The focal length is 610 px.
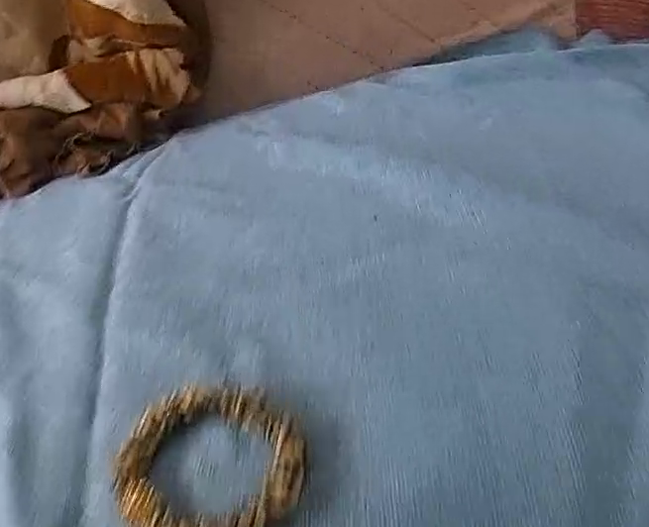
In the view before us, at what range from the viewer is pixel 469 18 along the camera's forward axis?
37.1 centimetres

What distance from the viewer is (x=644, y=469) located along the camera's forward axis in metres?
0.146

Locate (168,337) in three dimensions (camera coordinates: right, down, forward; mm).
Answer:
(-58, 26, 220)

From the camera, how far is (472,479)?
0.507 ft

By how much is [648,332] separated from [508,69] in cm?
21.0

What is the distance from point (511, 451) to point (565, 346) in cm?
4.3

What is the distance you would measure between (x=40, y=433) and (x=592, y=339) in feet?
0.632

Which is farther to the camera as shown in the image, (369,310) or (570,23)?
(570,23)

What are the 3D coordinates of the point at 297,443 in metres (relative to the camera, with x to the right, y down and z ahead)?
(-0.007, 0.051, 0.167)

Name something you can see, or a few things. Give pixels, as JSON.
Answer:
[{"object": "gold-brown bracelet", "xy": [210, 467]}]

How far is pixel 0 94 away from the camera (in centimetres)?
33.0

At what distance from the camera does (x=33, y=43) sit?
1.087 ft

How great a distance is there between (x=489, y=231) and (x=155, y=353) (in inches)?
5.29

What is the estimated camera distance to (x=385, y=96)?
0.338m

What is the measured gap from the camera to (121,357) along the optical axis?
217 mm

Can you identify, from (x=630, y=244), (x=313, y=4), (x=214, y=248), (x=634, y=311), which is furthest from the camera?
(x=313, y=4)

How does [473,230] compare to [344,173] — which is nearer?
[473,230]

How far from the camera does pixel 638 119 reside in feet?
0.924
